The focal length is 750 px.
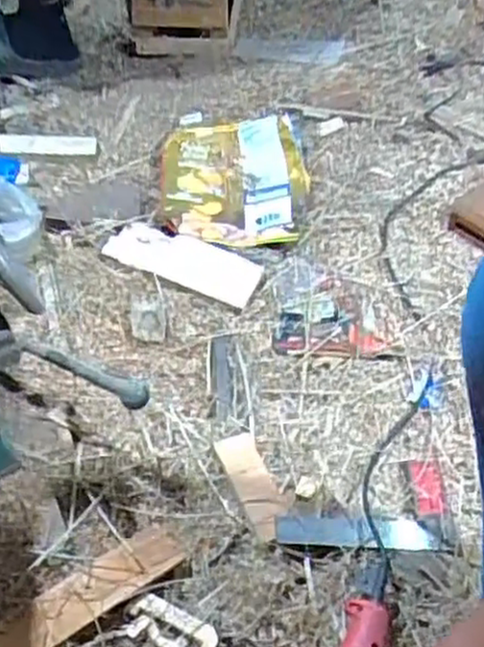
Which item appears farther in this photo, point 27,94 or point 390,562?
point 27,94

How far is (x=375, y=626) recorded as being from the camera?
697 millimetres

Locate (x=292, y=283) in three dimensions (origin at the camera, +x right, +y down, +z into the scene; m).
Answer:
(0.072, -0.056, 1.085)

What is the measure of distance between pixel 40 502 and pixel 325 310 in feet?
1.561

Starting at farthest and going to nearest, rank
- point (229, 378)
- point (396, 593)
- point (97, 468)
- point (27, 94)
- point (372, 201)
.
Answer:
point (27, 94)
point (372, 201)
point (229, 378)
point (97, 468)
point (396, 593)

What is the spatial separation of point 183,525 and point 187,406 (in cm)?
17.1

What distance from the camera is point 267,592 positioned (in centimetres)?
76.0

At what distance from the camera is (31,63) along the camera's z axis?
58.63 inches

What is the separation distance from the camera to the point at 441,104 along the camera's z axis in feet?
4.560

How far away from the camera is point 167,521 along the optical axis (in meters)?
0.818

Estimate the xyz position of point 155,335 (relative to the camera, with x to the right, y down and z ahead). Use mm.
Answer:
(-118, 18, 1024)

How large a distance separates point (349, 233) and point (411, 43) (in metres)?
0.548

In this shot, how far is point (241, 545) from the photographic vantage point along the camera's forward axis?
2.618ft

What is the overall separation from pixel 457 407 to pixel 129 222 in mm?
553

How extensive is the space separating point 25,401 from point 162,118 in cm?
66.1

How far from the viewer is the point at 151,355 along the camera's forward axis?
39.55 inches

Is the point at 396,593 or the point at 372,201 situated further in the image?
the point at 372,201

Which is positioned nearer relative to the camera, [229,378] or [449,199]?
[229,378]

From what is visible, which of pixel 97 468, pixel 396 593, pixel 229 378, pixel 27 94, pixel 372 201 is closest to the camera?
pixel 396 593

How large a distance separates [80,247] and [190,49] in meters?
0.620

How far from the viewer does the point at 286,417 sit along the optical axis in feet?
3.021

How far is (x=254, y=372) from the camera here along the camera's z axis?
3.206 ft

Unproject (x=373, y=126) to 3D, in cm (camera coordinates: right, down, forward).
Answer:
(22.8, -34.0, 135.7)
